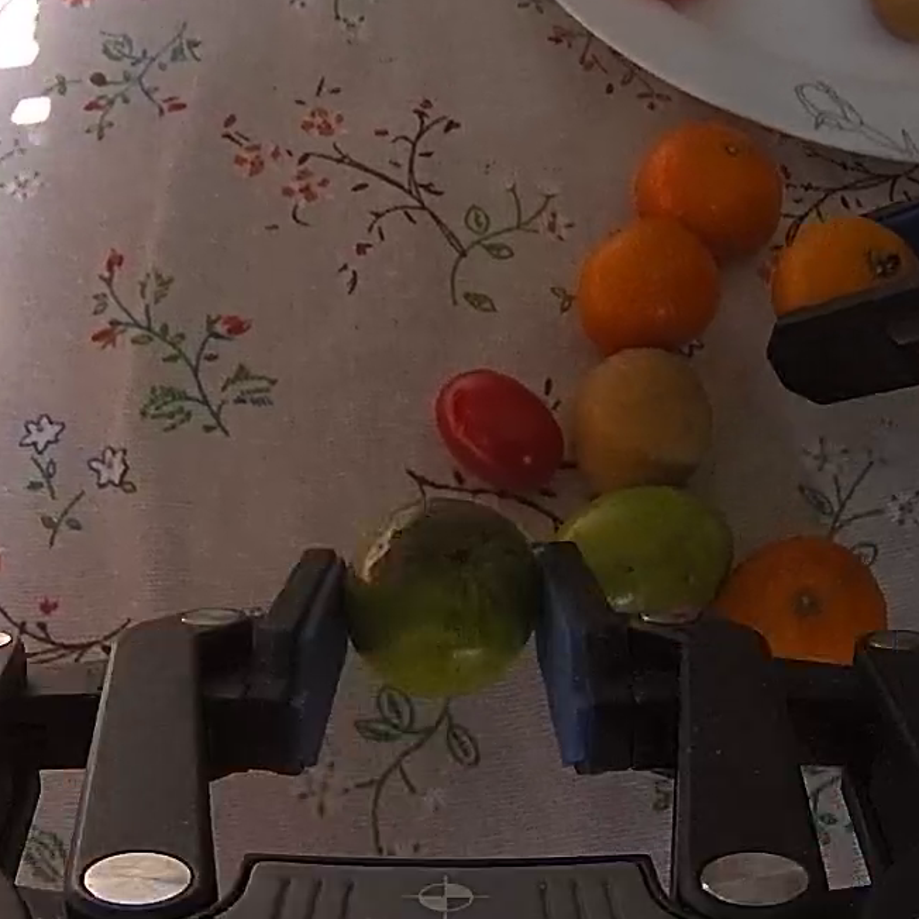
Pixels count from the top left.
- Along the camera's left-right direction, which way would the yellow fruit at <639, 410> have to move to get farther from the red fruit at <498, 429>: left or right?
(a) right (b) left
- (a) right
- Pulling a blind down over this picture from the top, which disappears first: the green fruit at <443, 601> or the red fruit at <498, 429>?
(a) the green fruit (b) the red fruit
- (b) the red fruit
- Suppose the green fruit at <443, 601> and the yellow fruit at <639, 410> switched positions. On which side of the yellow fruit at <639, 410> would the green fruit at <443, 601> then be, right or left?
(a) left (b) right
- (b) right
